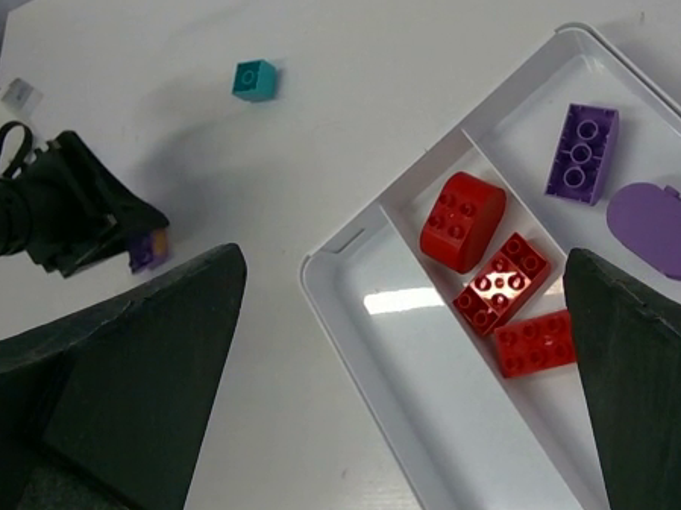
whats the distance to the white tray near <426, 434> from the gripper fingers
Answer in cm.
28.7 cm

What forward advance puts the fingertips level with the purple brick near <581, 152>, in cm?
18.4 cm

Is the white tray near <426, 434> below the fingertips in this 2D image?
yes

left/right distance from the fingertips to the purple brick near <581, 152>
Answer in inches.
4.2 in to the right

